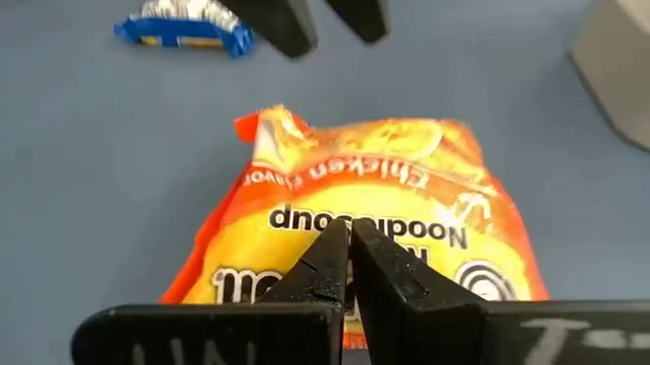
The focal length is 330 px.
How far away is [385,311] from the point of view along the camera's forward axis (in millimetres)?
70

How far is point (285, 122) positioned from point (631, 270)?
0.168m

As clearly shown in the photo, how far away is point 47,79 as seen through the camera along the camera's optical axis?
249 millimetres

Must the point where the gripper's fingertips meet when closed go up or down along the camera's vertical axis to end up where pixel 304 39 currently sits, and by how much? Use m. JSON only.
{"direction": "up", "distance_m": 0.060}

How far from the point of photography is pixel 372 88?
9.15 inches

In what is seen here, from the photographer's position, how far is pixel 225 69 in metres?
0.251

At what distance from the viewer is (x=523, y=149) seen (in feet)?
0.634

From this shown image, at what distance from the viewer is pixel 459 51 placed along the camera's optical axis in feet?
0.852

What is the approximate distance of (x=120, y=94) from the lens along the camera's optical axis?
0.235m

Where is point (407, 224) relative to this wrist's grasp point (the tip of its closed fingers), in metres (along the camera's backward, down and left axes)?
(-0.007, -0.004, -0.019)

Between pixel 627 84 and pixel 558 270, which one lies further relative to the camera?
pixel 627 84

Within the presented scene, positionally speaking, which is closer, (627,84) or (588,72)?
(627,84)

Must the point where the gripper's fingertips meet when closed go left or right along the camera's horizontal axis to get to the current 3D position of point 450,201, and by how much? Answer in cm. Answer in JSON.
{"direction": "right", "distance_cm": 3.6}

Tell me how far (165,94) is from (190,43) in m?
0.060

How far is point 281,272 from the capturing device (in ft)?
0.340

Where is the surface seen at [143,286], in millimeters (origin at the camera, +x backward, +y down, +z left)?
(-147, 47, 81)

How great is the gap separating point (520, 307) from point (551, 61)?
0.281 m

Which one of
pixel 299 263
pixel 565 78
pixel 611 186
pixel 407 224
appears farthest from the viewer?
pixel 565 78

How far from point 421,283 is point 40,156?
0.773 feet

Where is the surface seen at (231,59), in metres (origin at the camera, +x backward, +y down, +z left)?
(-0.260, -0.097, 0.073)

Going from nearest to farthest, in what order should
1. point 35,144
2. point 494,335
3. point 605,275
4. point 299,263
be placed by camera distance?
1. point 494,335
2. point 299,263
3. point 605,275
4. point 35,144

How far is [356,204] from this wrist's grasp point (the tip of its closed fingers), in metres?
0.014

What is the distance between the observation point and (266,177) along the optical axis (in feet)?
0.399

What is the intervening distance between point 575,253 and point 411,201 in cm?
9.5

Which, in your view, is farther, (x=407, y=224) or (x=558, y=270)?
(x=558, y=270)

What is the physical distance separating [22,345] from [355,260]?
0.144 metres

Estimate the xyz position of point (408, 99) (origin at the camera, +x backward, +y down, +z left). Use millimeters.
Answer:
(-223, -56, -57)
